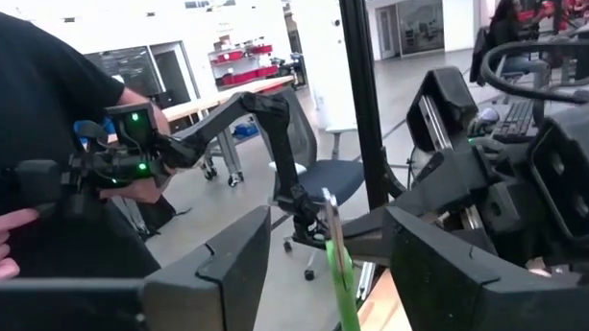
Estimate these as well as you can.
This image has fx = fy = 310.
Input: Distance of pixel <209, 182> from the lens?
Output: 388.5 cm.
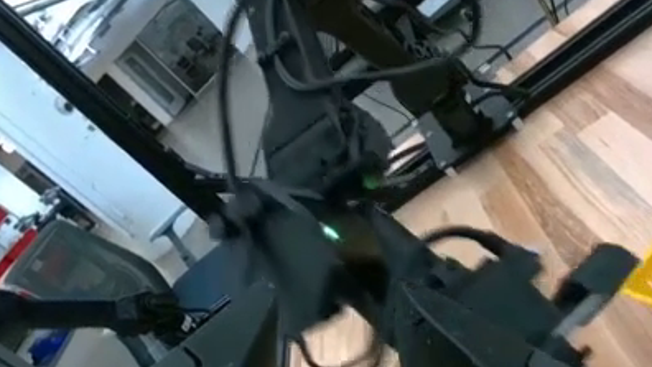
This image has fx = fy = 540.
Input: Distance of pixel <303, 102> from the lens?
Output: 35.2 cm.
